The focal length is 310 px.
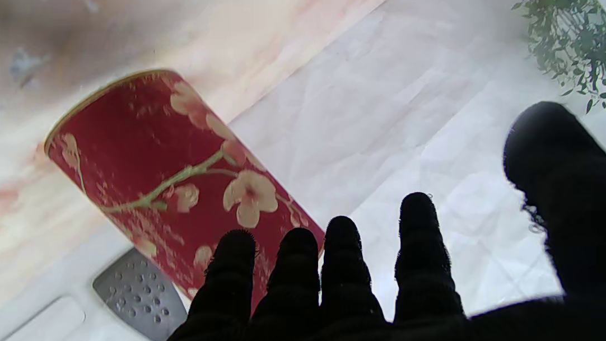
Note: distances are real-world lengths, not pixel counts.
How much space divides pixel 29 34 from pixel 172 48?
8.5 cm

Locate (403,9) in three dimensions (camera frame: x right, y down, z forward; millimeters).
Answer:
(198, -318, 575)

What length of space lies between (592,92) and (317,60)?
0.627 m

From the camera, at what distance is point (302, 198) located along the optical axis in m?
0.492

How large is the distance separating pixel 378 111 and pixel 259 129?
8.35 inches

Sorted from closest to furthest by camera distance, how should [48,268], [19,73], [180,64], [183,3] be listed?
[19,73], [183,3], [180,64], [48,268]

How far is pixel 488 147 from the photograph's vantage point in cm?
55.2

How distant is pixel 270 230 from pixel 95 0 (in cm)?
14.3

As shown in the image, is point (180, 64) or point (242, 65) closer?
point (180, 64)

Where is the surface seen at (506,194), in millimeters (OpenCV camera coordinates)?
(373, 43, 533)

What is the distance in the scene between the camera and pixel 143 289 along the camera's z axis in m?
0.431

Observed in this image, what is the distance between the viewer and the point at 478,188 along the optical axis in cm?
52.8

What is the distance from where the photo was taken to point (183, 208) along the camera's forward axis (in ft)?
0.607

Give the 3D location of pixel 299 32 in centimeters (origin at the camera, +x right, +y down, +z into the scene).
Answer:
(-0.3, -16.2, 35.5)

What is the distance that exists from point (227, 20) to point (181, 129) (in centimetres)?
9.1

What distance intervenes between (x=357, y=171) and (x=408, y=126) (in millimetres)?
130

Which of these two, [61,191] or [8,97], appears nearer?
[8,97]

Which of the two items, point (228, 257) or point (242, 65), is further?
point (242, 65)

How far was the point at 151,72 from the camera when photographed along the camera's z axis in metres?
0.203

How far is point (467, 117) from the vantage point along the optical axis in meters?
0.558

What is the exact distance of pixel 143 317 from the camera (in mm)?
426

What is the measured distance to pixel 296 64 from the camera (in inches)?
18.32

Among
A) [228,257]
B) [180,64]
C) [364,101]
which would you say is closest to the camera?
[228,257]
